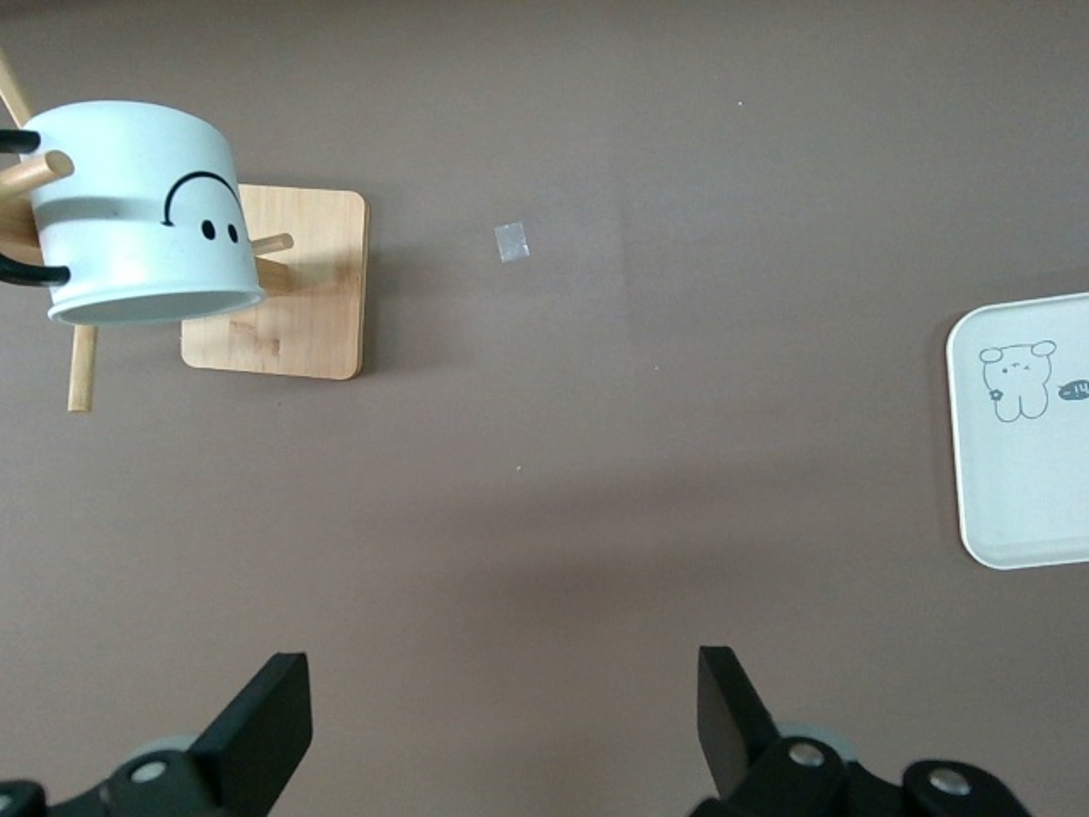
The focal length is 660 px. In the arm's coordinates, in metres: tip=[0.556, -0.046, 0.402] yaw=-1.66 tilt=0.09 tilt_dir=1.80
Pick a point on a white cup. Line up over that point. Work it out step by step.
White cup: pixel (142, 230)
Spot straight below the gripper: (581, 432)
Gap right in the picture: about -0.179 m
Gap up in the picture: about 0.132 m
Picture right, in the arm's axes = (cos(yaw), sin(yaw)) = (cos(-1.66), sin(-1.66)) = (-0.089, -0.996)
Picture up, in the arm's axes = (-sin(yaw), cos(yaw)) = (0.996, -0.089)
Move = gap right * picture right + gap up * picture up = -0.179 * (-0.089, -0.996) + 0.132 * (0.996, -0.089) = (0.147, 0.167) m
Target = tip + move = (0.556, -0.046) + (0.147, 0.167) = (0.703, 0.121) m
Distance to move = sqrt(0.147^2 + 0.167^2) = 0.222 m
Lined up to begin with (within 0.02 m)? 0.222 >= 0.02, so no
